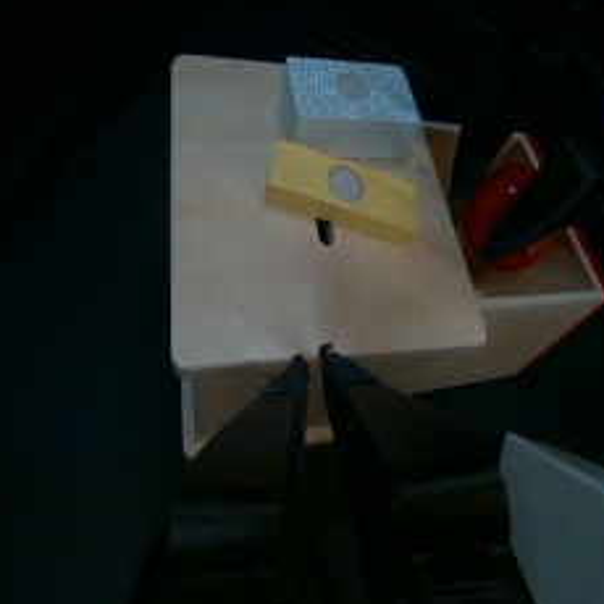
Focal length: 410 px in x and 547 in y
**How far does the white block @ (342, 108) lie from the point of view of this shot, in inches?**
8.1 inches

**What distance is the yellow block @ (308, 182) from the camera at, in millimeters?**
196 millimeters

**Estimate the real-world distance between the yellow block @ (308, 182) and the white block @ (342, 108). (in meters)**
0.036 meters

